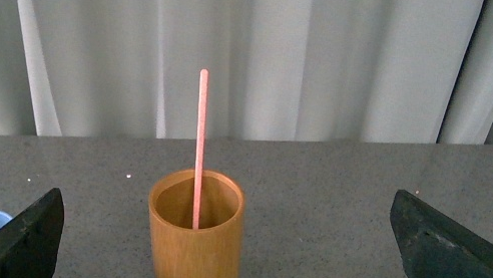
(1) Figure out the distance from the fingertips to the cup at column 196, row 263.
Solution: Approximately 0.241 m.
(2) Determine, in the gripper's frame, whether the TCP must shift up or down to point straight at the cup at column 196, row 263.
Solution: Down.
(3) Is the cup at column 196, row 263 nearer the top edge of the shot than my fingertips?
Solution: No.
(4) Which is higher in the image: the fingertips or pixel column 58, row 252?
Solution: The fingertips.
